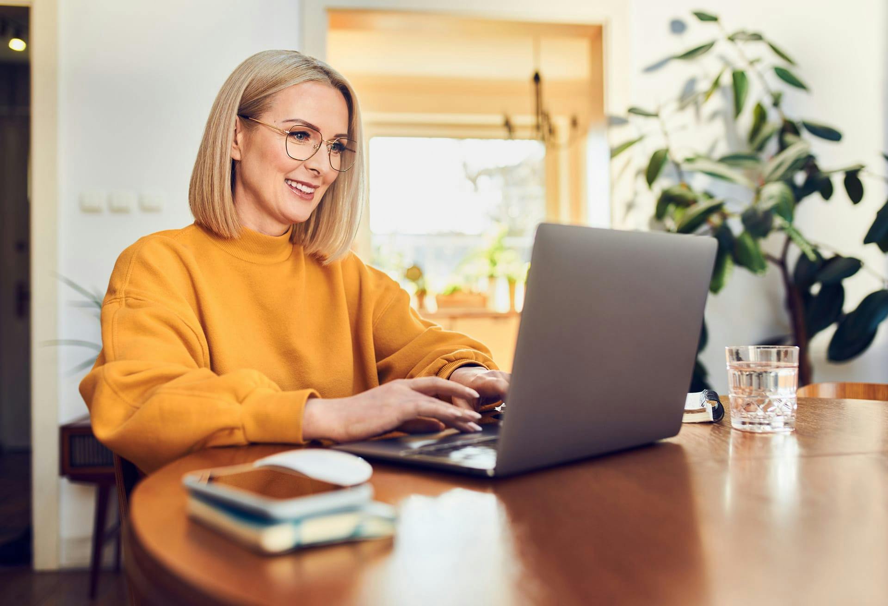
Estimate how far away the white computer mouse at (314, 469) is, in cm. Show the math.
Edges: (267, 456), (369, 479)
Actual size across the view: about 8.1 cm
Apparent size = sqrt((369 - 267)^2 + (479 - 456)^2) = 105 px
Focal length: about 730 px
Distance from the camera = focal length * actual size / apparent size = 730 * 8.1 / 105 = 56.3 cm
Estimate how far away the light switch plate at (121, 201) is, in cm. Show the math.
Edges: (108, 202), (135, 202)
Actual size across the view: about 11.2 cm
Apparent size = 135 - 108 = 27 px
Distance from the camera = focal length * actual size / apparent size = 730 * 11.2 / 27 = 302.8 cm
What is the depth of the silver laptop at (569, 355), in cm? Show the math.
Edges: (340, 448), (714, 240)
Actual size across the view: about 44.4 cm
Apparent size = sqrt((714 - 340)^2 + (448 - 240)^2) = 428 px
Distance from the camera = focal length * actual size / apparent size = 730 * 44.4 / 428 = 75.7 cm
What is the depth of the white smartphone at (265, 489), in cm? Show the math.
Edges: (187, 473), (361, 506)
Actual size across the view: about 14.0 cm
Apparent size = sqrt((361 - 187)^2 + (506 - 473)^2) = 177 px
Distance from the camera = focal length * actual size / apparent size = 730 * 14.0 / 177 = 57.7 cm
